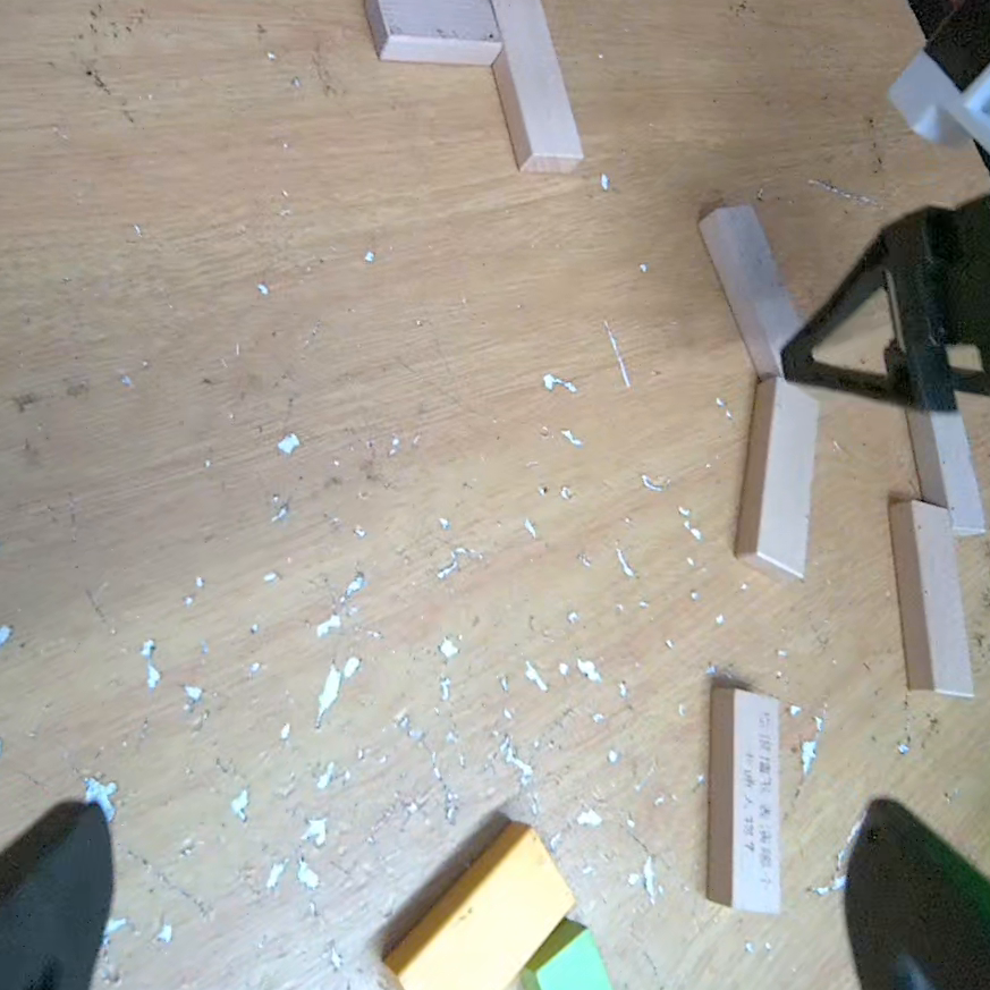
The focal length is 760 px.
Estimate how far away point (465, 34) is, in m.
0.353
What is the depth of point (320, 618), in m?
0.265
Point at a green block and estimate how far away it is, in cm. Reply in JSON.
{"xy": [567, 979], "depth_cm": 25.7}
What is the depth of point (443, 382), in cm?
31.2
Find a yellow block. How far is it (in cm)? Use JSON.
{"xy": [476, 936], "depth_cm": 24.6}
